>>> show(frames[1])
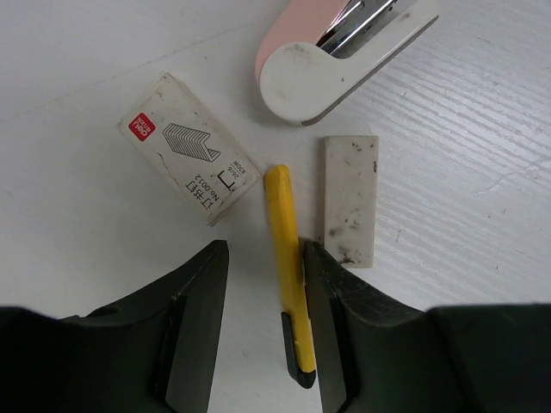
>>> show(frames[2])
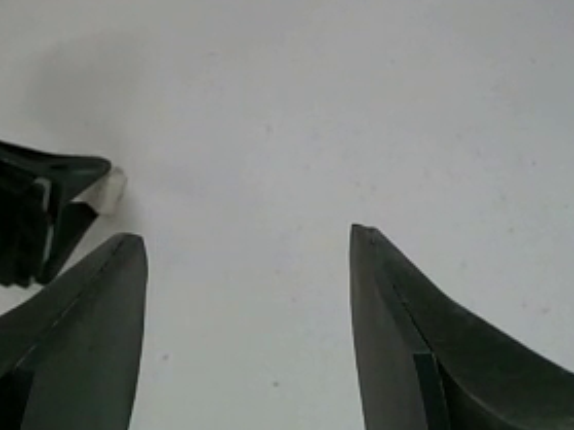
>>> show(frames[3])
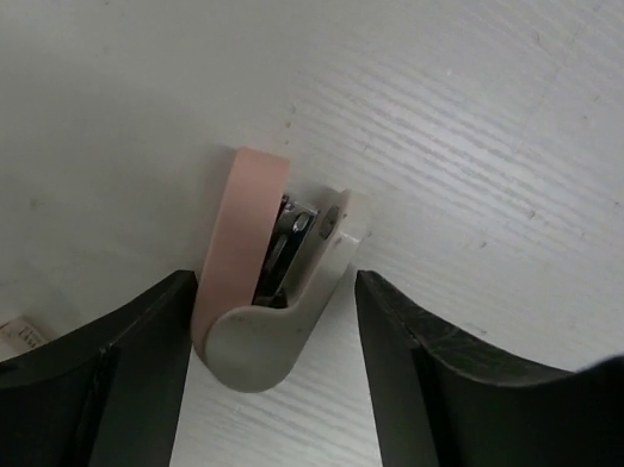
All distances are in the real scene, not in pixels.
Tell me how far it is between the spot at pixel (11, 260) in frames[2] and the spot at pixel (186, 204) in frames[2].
11.5 centimetres
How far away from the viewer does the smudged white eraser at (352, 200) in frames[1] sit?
13.3 centimetres
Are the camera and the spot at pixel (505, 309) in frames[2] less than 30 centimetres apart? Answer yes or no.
No
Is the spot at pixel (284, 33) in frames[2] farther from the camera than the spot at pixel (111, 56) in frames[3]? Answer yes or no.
Yes
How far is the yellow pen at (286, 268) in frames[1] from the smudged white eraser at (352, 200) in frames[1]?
4.2 centimetres
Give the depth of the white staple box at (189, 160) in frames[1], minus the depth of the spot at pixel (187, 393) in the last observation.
-2.5 centimetres
